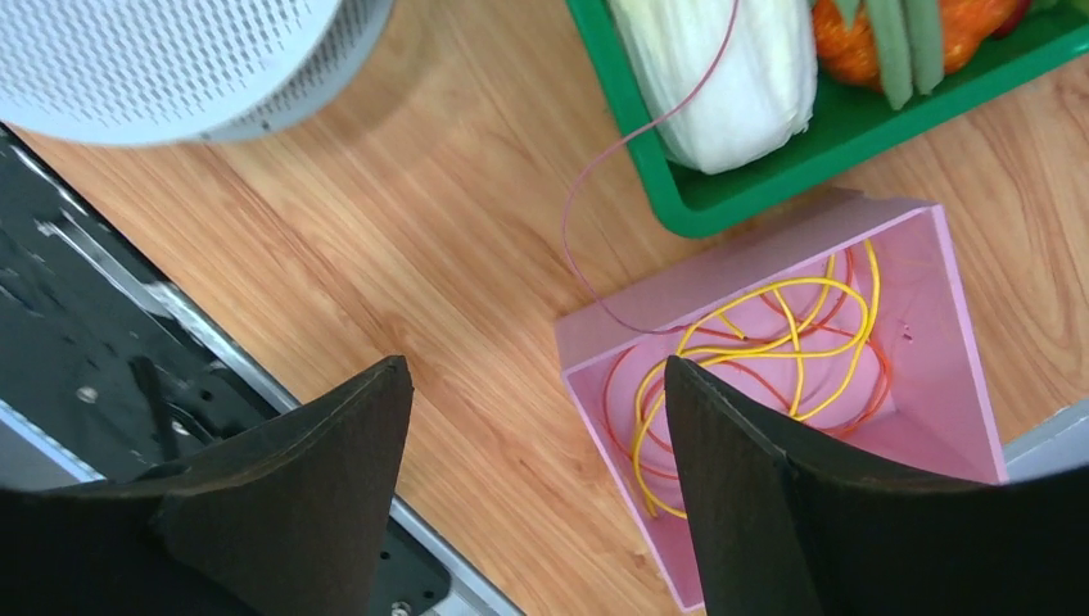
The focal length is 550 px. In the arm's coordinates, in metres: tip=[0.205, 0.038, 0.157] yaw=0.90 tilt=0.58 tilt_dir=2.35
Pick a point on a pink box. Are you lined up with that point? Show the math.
Pink box: at (931, 430)
Going straight down, the gripper lands at: (508, 256)
Error right in the image: about 0.225 m
Error up in the image: about -0.092 m
Image right, in the arm's axes = (cos(yaw), sin(yaw)) = (cos(0.90), sin(0.90)) = (0.622, 0.783)
Image up, in the arm's axes = (-sin(yaw), cos(yaw)) = (-0.783, 0.622)
Move = error right * image right + error up * image up = 0.225 * (0.622, 0.783) + (-0.092) * (-0.783, 0.622) = (0.212, 0.119) m
Goal = tip + move = (0.205, 0.038) + (0.212, 0.119) = (0.417, 0.157) m
Distance to move = sqrt(0.212^2 + 0.119^2) = 0.243 m
Lined up (within 0.02 m)? 0.243 >= 0.02, so no
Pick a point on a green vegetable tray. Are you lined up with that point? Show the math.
Green vegetable tray: at (701, 204)
Going straight down, the gripper lands at: (508, 256)
Error right in the image: about 0.080 m
Error up in the image: about 0.033 m
Image right, in the arm's axes = (cos(yaw), sin(yaw)) = (cos(0.90), sin(0.90)) = (0.622, 0.783)
Image up, in the arm's axes = (-sin(yaw), cos(yaw)) = (-0.783, 0.622)
Move = error right * image right + error up * image up = 0.080 * (0.622, 0.783) + 0.033 * (-0.783, 0.622) = (0.024, 0.083) m
Goal = tip + move = (0.205, 0.038) + (0.024, 0.083) = (0.229, 0.121) m
Distance to move = sqrt(0.024^2 + 0.083^2) = 0.086 m
Lined up (within 0.02 m)? 0.086 >= 0.02, so no
